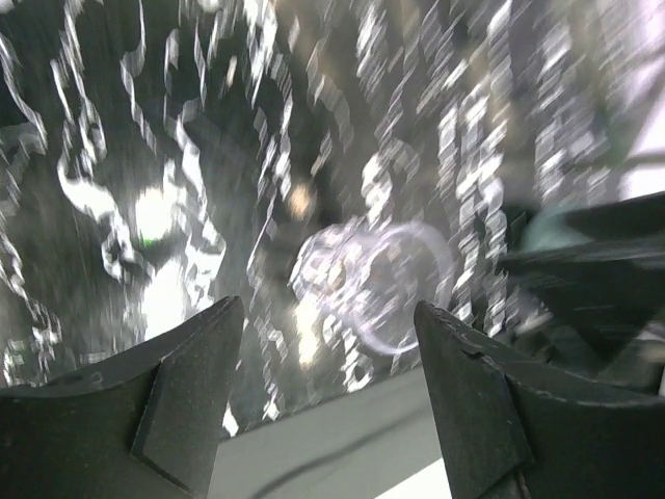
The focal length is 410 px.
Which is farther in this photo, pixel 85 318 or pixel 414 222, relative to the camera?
pixel 414 222

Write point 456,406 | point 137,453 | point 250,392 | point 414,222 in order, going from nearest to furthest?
point 137,453 → point 456,406 → point 250,392 → point 414,222

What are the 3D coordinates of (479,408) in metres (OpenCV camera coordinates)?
(0.031, 0.033, 0.087)

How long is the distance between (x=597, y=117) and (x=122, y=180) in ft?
2.092

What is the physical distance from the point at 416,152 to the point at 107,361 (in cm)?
34.2

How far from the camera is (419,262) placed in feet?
1.300

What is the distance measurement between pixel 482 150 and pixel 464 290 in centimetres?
15.4

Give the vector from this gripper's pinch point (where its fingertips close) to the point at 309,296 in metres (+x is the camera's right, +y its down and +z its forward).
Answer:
(-0.018, 0.016, 0.177)

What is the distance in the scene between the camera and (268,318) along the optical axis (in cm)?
30.7

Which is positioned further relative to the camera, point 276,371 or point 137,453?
point 276,371

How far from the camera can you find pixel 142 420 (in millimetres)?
71

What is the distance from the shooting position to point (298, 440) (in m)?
0.333

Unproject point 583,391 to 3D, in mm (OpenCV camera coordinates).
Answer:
(40, 22, 64)

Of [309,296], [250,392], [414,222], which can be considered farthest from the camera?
[414,222]

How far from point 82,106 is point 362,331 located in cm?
26.4

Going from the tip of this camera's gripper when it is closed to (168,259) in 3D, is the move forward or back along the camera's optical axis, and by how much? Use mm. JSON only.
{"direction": "forward", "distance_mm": 110}

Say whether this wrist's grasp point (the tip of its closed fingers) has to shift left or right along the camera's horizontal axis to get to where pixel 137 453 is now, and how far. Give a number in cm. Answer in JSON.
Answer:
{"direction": "left", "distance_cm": 3.2}

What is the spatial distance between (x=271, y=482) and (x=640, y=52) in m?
0.810

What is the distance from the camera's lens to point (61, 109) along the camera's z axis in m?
0.218

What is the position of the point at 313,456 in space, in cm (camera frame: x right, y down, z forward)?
(-1.8, 17.3, 34.3)

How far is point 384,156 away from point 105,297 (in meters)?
0.243

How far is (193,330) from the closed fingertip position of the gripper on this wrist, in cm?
5.7

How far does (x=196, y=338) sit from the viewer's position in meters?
0.099

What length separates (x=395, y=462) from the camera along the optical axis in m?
0.405

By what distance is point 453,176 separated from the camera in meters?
0.414

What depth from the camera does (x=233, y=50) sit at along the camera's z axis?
269 mm

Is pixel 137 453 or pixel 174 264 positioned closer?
pixel 137 453
